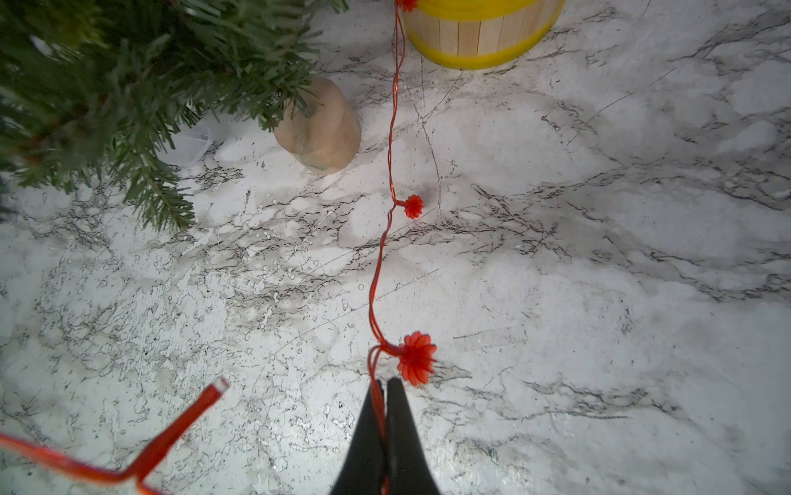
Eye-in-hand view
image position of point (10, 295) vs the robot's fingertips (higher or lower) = higher
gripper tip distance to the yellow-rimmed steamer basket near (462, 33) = 272 millimeters
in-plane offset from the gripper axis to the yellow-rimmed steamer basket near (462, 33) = 65 millimeters to the right / 131 millimeters up
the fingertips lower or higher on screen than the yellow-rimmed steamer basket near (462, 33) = lower
